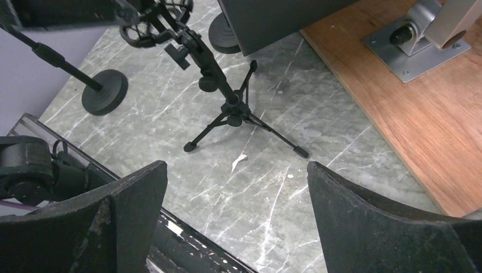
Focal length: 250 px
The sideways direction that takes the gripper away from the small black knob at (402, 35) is left.
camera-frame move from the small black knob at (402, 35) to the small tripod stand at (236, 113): 222 millimeters left, 102 millimeters down and 29 millimeters forward
